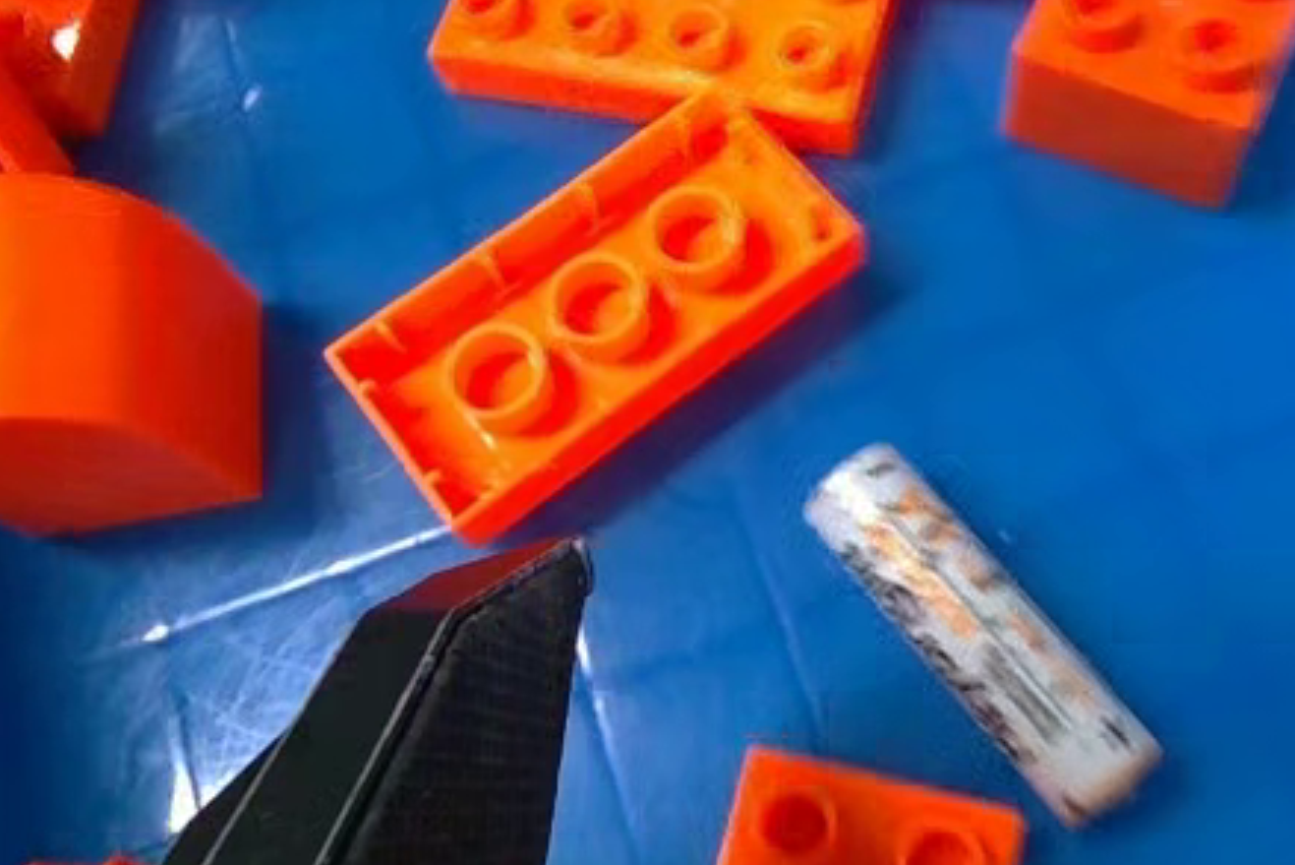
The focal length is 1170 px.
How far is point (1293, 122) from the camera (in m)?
0.162
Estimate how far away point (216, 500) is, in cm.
14.5
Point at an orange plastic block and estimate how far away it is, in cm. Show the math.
Pixel: (544, 346)
Endpoints: (397, 453), (794, 161)
Apparent size = √((794 - 397)² + (453 - 161)²) = 493 px
Actual size ≈ 6.1 cm
Distance = focal length · actual size / apparent size = 1170 · 6.1 / 493 = 14.5 cm
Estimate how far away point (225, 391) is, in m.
0.145
